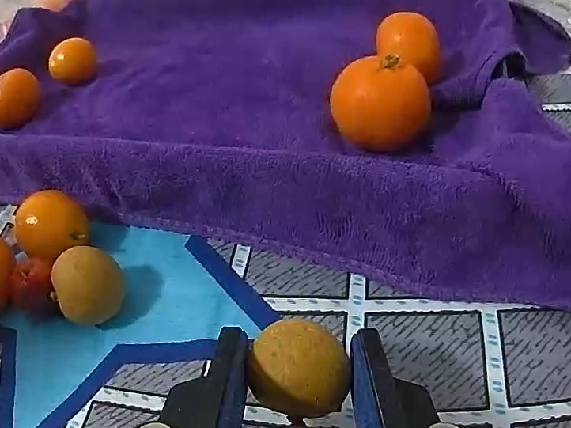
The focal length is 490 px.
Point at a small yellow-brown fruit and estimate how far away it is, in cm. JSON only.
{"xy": [300, 369], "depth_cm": 10.6}
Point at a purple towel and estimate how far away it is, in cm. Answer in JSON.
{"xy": [227, 124], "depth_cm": 23.4}
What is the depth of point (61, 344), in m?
0.158
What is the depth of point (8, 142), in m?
0.195
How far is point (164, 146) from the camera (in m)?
0.169
